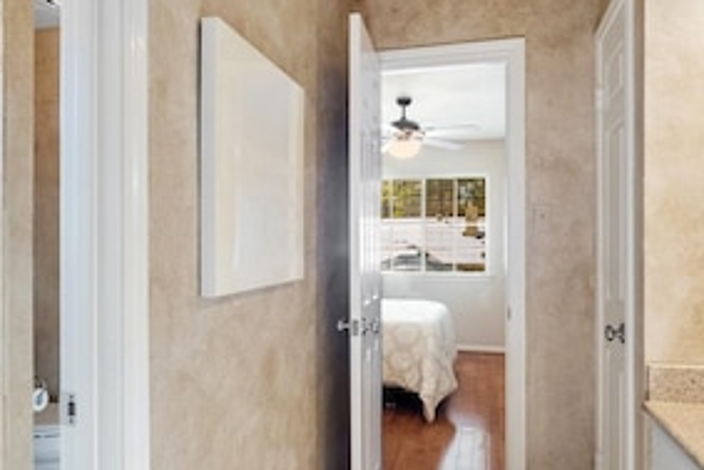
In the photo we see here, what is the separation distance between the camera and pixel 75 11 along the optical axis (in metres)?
1.08

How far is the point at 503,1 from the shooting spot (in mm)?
2791

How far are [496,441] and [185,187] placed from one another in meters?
3.19

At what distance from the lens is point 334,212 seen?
8.64 ft

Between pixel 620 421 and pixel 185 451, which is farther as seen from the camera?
pixel 620 421

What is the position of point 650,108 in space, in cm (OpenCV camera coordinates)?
(89, -38, 184)

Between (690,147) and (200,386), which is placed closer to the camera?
(200,386)

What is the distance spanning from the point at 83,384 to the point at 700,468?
134cm

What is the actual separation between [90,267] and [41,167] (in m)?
2.39

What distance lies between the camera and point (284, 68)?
1.94 m

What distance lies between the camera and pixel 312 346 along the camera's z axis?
2244mm

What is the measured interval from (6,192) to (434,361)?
3.05 metres

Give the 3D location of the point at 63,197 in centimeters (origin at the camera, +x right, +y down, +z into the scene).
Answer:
(-54, -7, 108)

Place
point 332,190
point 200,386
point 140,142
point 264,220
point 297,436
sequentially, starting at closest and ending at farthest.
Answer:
1. point 140,142
2. point 200,386
3. point 264,220
4. point 297,436
5. point 332,190

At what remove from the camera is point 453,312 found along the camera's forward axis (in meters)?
6.91

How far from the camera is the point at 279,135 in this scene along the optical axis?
1729 millimetres

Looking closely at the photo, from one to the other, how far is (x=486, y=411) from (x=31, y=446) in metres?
3.25

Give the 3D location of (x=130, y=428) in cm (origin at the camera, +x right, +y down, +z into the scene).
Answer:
(-42, 36, 108)

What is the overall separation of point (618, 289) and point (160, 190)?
171 centimetres

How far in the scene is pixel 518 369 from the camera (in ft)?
8.98

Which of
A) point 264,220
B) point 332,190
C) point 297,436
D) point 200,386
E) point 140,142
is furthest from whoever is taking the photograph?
point 332,190

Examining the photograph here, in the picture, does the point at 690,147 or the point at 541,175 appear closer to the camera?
the point at 690,147

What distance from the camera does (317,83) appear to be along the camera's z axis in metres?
2.30
